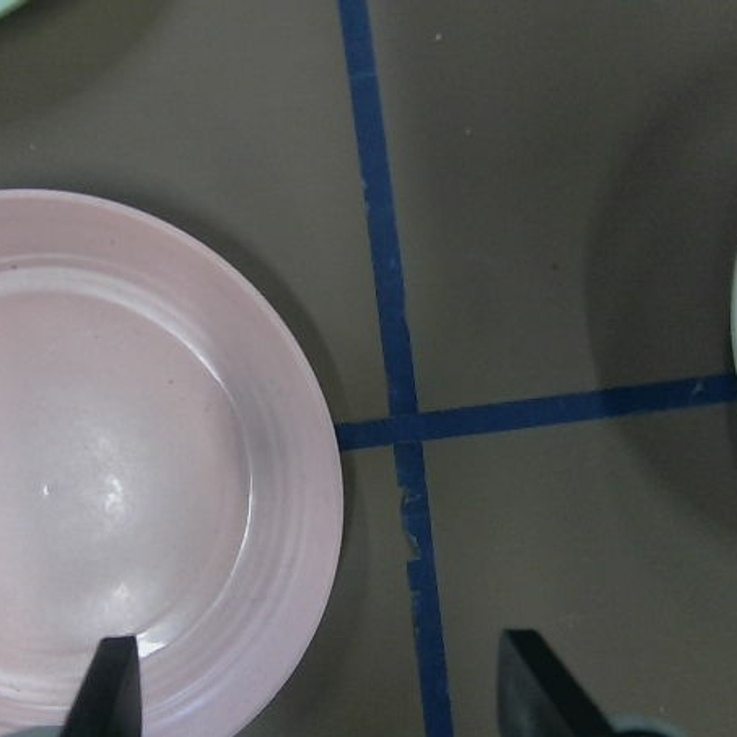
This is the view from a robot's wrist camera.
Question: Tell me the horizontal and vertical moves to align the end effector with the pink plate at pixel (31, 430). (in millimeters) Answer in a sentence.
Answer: Slide 93mm to the left and 32mm up.

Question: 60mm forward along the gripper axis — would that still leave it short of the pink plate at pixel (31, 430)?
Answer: yep

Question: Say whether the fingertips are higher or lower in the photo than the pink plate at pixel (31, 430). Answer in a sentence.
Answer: In the photo, the fingertips appear lower than the pink plate at pixel (31, 430).

